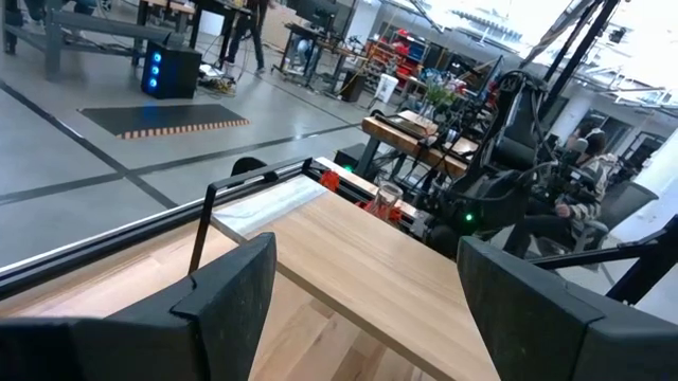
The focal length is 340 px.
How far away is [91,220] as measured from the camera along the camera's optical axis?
1.58 meters

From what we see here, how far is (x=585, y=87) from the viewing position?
3.95 metres

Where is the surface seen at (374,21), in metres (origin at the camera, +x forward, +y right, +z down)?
(4.558, 0.446, -2.289)

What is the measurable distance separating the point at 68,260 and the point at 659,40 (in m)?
5.09

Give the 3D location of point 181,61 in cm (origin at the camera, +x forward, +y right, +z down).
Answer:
(312.2, -145.8, -120.3)

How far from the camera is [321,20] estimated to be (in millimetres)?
4643

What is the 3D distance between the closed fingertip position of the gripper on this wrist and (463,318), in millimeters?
306

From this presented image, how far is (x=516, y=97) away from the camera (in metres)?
0.61

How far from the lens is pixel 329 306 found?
31.9 centimetres

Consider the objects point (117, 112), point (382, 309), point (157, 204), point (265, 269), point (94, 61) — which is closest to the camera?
point (265, 269)

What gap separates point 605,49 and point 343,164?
11.584 feet

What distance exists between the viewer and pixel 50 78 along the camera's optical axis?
2647 millimetres

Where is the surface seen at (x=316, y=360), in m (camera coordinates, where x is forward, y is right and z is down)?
(0.431, -0.031, 0.211)

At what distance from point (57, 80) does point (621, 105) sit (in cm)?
553.0

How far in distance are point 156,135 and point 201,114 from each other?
72.2cm

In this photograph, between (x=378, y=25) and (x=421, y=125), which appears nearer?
(x=421, y=125)

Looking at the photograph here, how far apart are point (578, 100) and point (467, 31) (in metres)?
1.55

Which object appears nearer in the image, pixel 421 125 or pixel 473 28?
pixel 421 125

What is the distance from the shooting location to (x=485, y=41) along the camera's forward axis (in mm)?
4161

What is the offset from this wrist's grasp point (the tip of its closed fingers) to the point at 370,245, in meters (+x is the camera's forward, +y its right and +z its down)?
(0.318, 0.026, 0.045)

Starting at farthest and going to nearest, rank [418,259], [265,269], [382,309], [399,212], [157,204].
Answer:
[157,204] > [399,212] > [418,259] > [382,309] > [265,269]

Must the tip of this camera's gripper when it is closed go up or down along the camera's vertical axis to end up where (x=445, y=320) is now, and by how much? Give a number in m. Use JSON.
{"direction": "down", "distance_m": 0.111}

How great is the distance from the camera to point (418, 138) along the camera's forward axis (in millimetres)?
1855

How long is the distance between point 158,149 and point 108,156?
33.5cm

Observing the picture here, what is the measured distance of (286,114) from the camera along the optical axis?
13.644 feet

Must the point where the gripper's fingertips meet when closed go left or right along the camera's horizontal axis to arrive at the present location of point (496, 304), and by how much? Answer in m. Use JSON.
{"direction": "right", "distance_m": 0.029}

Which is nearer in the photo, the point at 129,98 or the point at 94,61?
the point at 129,98
